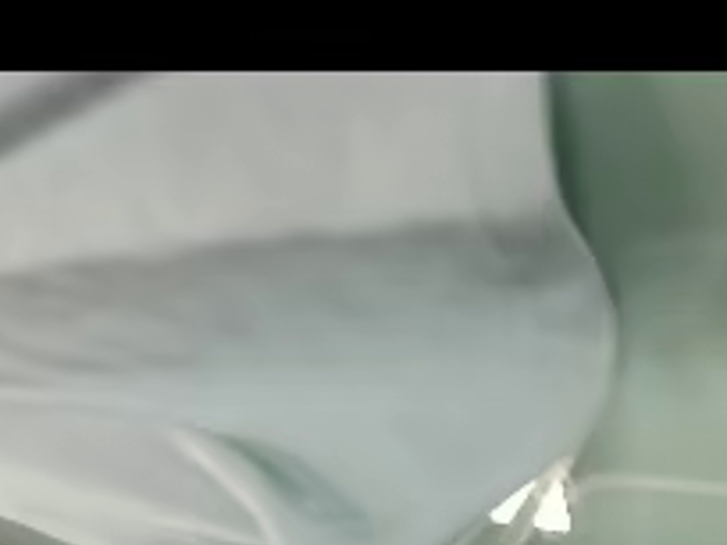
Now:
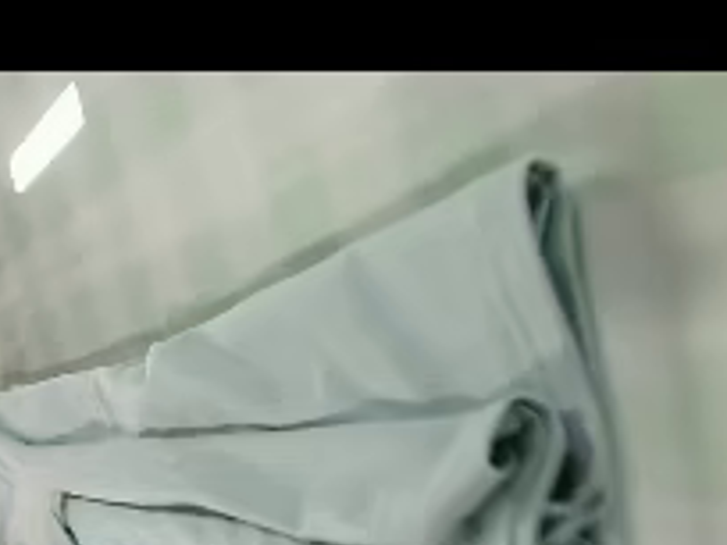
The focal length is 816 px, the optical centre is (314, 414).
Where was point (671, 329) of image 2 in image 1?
out of view
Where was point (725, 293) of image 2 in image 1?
out of view
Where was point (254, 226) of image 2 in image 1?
out of view
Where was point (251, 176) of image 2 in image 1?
out of view
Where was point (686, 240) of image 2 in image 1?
out of view
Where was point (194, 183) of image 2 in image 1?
out of view
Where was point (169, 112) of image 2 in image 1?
out of view
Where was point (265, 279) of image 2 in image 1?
out of view
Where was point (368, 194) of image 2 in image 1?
out of view
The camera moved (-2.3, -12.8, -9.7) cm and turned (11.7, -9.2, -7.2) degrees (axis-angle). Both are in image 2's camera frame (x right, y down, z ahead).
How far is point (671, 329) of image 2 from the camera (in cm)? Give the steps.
In image 1: out of view, so can't triangulate
Depth by eye ≈ 20.6 cm
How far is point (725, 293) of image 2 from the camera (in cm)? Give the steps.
In image 1: out of view, so can't triangulate
Depth by eye ≈ 19.3 cm
